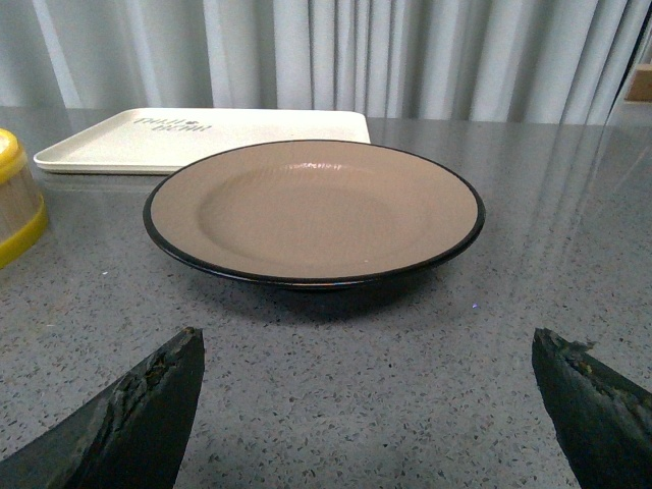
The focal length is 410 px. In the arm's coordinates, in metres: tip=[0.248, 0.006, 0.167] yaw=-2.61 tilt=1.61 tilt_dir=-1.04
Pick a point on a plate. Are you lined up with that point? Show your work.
Plate: pixel (295, 214)
Where the gripper would land if it went straight down: below the image
Error right in the image ≈ -0.033 m
Error up in the image ≈ 0.218 m
Image right, in the arm's axes = (cos(yaw), sin(yaw)) = (cos(-2.61), sin(-2.61)) = (-0.862, -0.507)
Image up, in the arm's axes = (-sin(yaw), cos(yaw)) = (0.507, -0.862)
Move = error right × image right + error up × image up = -0.033 × (-0.862, -0.507) + 0.218 × (0.507, -0.862) = (0.139, -0.171) m
Target = tip + move = (0.248, 0.006) + (0.139, -0.171) = (0.387, -0.165) m
Distance to move = √(0.139² + (-0.171)²) = 0.220 m
Lined up (within 0.02 m)? 0.220 ≥ 0.02, so no
